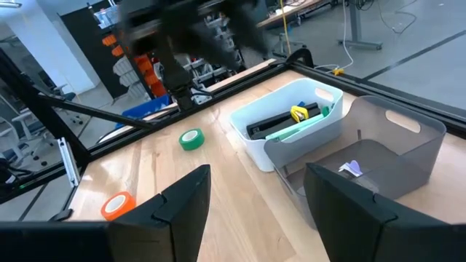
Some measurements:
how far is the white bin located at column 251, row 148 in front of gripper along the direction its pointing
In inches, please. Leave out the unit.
10.9
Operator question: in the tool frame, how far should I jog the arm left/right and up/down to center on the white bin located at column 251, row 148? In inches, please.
right by 0.7 / down by 4.5
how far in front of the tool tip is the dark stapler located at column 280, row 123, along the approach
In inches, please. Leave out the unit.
14.5
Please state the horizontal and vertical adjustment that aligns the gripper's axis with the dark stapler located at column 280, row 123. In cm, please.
right by 8.5 / down by 9.8
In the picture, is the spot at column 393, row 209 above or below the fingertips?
below
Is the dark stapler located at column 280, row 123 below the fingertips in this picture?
no
